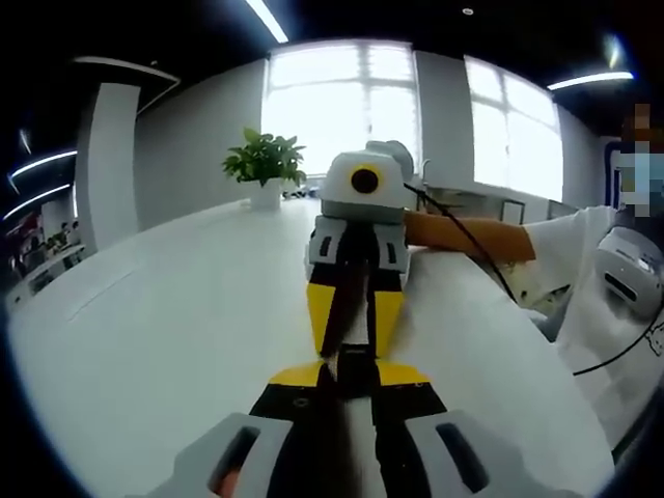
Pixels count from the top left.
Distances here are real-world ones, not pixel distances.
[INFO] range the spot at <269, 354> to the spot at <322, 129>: 245.2 centimeters
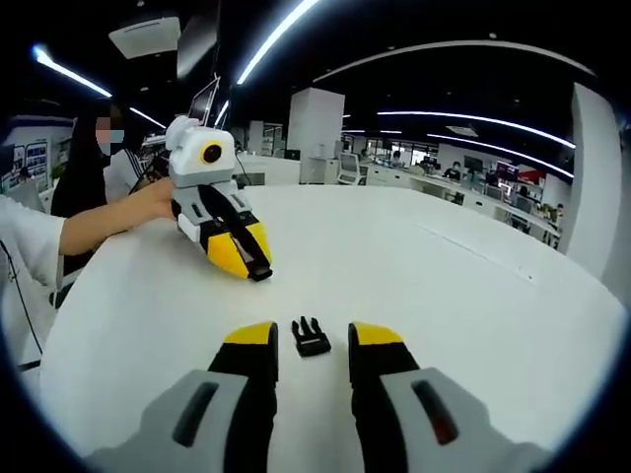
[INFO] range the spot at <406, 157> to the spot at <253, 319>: 593.0 centimeters
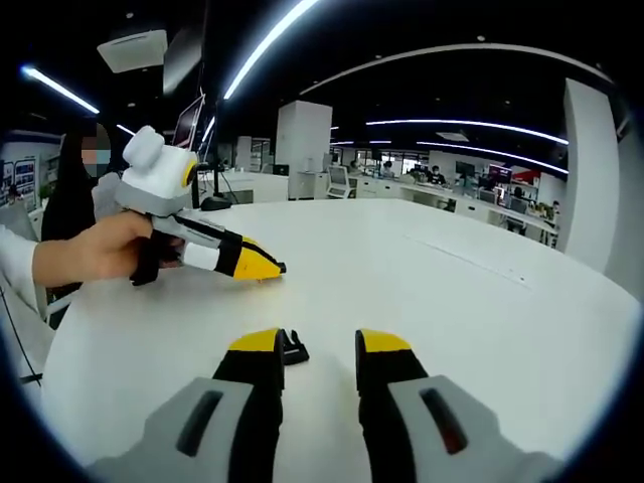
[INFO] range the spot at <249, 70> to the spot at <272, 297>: 420.1 centimeters
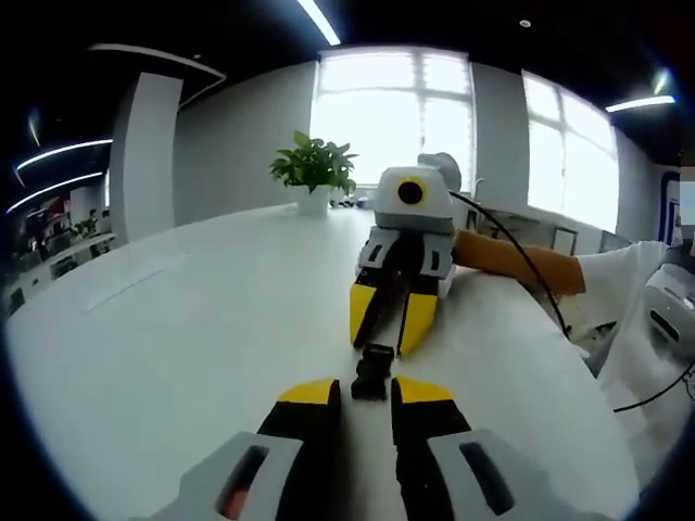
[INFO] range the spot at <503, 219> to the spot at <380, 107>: 173.5 centimeters
